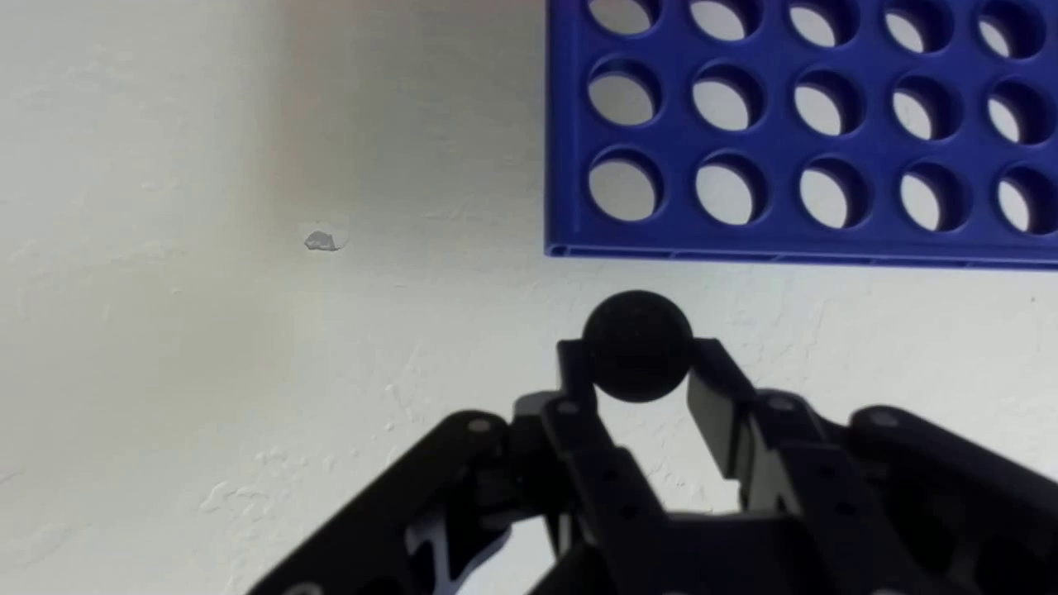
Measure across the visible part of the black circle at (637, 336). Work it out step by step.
True size ~ 3.1 cm
Endpoints: (627, 291), (652, 400)
Size in pixels = sqrt((652 - 627)**2 + (400 - 291)**2) = 112 px
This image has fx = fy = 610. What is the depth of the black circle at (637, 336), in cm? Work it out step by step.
Depth = focal length * true size / size in pixels = 610 * 3.1 / 112 = 16.9 cm
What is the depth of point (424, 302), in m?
0.270
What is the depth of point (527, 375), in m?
0.282
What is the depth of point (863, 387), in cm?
35.2
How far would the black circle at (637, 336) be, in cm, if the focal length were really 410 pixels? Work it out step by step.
Depth = focal length * true size / size in pixels = 410 * 3.1 / 112 = 11.3 cm
